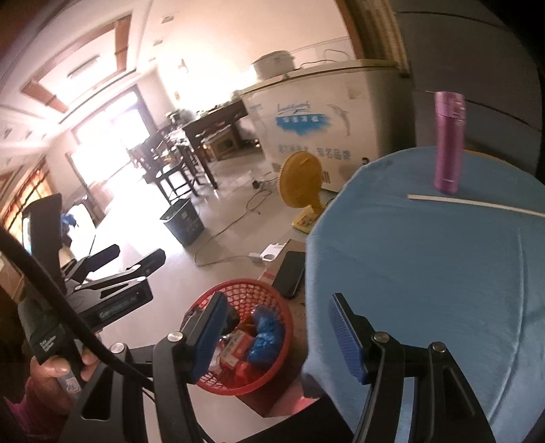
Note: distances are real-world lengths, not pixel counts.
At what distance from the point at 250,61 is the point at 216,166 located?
1.550 m

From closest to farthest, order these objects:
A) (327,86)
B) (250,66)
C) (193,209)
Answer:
(327,86) < (250,66) < (193,209)

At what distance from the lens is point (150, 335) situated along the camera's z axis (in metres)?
1.053

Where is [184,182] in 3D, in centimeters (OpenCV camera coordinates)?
(-121.0, -78.3, 257.3)

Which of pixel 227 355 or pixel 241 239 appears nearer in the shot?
pixel 227 355

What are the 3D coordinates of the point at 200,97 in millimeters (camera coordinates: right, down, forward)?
(-1284, -2497, 2881)

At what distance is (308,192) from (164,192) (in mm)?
2001

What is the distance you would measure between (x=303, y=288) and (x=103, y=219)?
4.865m

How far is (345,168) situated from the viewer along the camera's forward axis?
3.493ft

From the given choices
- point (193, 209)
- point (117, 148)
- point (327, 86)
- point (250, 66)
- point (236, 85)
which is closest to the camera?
point (327, 86)

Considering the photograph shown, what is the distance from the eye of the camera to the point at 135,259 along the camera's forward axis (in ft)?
5.758

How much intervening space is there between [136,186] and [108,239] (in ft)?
7.101

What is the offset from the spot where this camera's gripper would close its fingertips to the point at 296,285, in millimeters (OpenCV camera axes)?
(52, 70, 359)

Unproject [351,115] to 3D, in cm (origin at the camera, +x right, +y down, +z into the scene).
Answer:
(35.8, -58.1, 79.8)

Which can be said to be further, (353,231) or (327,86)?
(327,86)

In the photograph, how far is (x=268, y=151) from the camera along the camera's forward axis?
60.01 inches

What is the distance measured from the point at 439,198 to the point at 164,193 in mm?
2659

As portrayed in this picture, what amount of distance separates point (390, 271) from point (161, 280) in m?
1.538

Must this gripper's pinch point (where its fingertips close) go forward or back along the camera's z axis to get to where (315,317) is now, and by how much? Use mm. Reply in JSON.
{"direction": "forward", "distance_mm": 114}

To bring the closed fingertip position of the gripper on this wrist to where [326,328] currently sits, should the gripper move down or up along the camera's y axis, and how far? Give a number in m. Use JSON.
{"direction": "down", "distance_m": 0.068}

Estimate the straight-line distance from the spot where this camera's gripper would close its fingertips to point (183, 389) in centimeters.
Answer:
8.5

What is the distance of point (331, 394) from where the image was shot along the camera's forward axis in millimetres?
171

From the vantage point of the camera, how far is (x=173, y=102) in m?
3.765

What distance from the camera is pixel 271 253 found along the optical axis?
3.900ft

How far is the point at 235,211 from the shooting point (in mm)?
1673

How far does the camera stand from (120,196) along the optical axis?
12.845 ft

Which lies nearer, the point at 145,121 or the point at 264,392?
the point at 264,392
